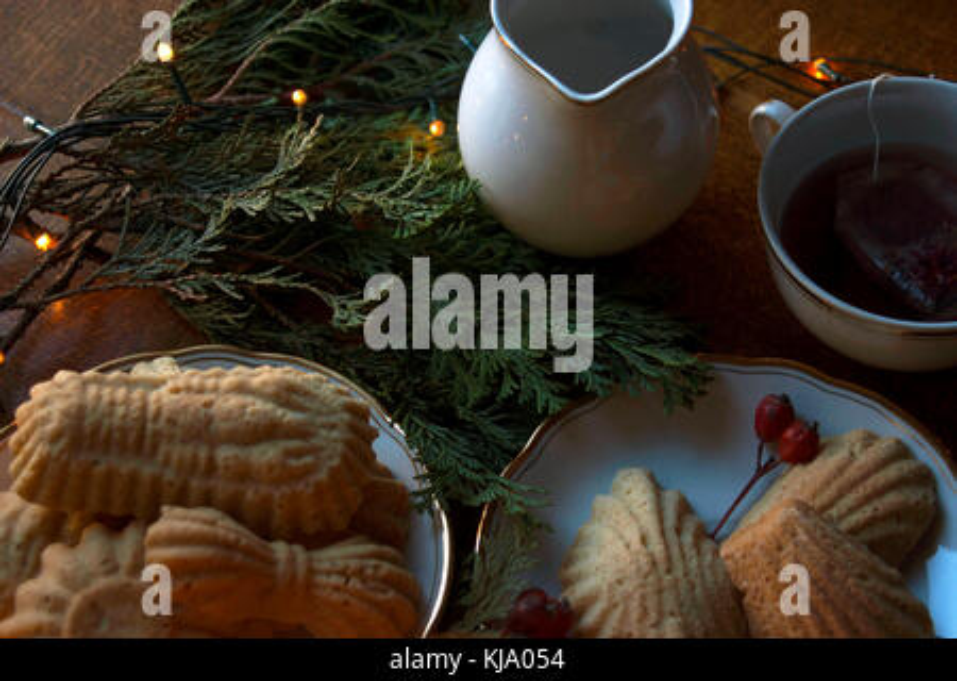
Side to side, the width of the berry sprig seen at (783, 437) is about 0.6 in.
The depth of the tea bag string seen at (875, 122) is 16.6 in.
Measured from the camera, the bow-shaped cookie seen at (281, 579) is 13.5 in away.
